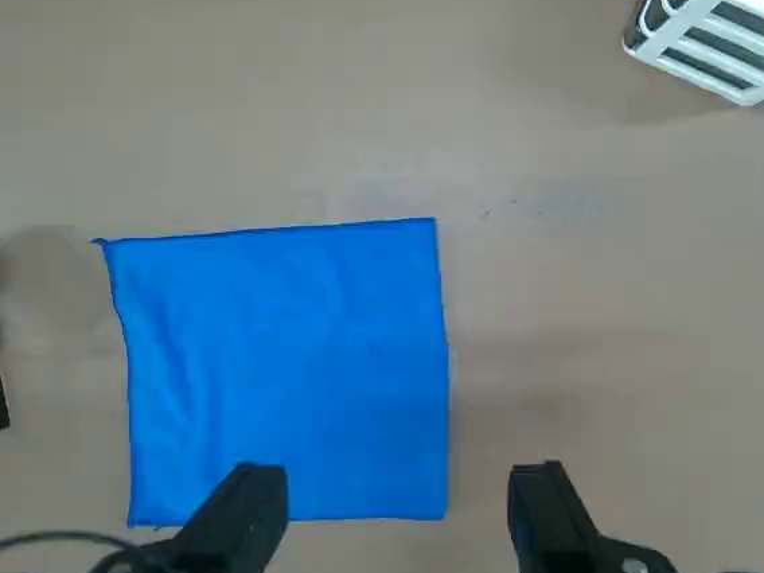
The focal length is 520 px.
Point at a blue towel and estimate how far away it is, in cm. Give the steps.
Location: (288, 349)
Edges: (129, 388), (446, 367)
Size in the image = sqrt((446 - 129)^2 + (388 - 367)^2) = 318 px
Physical size ≈ 37.0 cm
Depth = focal length * physical size / size in the image = 520 * 37.0 / 318 = 60.5 cm
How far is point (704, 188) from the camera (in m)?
0.583
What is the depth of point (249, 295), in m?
0.590
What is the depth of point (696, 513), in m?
0.626
